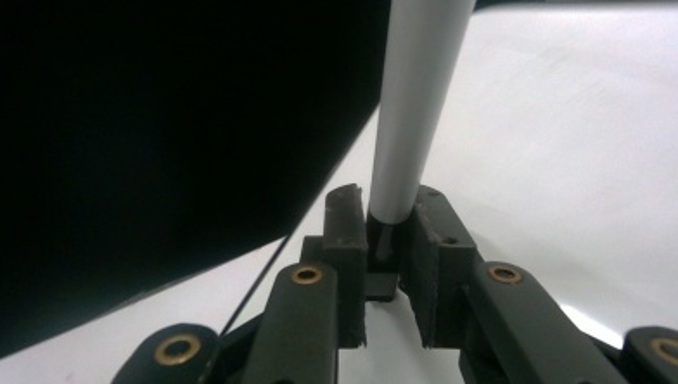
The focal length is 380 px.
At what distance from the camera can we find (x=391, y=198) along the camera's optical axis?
8.5 cm

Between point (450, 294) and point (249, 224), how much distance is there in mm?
298

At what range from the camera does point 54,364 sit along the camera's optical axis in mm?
294

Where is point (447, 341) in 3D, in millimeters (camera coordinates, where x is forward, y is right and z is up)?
(80, 23, -32)

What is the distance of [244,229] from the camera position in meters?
0.35

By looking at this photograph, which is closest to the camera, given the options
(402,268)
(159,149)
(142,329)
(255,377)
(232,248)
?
(255,377)

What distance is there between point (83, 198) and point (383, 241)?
0.27m

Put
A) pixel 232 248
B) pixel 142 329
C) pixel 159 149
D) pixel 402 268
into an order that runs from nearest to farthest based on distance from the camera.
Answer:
pixel 402 268
pixel 159 149
pixel 142 329
pixel 232 248

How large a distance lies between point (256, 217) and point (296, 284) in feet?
0.96

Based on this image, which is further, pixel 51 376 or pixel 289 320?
pixel 51 376

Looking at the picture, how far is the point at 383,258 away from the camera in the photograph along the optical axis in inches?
3.75

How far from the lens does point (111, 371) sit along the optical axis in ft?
0.93

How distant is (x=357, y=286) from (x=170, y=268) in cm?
31.0

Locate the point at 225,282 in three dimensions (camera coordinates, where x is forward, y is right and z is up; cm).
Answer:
(35.7, -10.7, -8.6)

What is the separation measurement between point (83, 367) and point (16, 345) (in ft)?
0.22

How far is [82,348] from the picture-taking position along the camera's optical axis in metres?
0.30

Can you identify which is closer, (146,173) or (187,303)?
(146,173)

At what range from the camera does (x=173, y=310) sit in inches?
13.03

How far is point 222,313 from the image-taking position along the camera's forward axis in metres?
0.32

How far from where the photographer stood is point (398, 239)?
93 millimetres

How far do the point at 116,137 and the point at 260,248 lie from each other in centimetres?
16.7

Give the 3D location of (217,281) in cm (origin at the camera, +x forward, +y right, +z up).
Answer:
(36.0, -11.6, -8.5)
